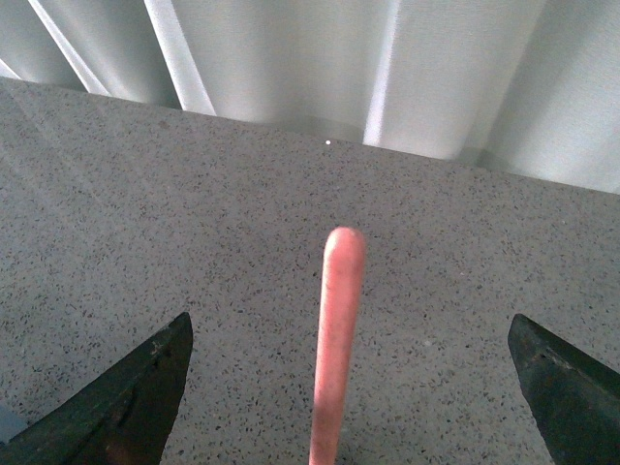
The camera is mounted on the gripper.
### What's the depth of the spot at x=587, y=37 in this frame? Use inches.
Roughly 10.1 in.

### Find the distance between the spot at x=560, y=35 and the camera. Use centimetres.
That's 26.6 cm.

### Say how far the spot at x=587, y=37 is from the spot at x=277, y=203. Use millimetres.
My estimate is 252 mm.

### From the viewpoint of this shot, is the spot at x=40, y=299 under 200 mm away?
no

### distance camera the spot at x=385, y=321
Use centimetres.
The spot at x=385, y=321 sits about 27.6 cm away.

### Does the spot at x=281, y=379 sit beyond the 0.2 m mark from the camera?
yes

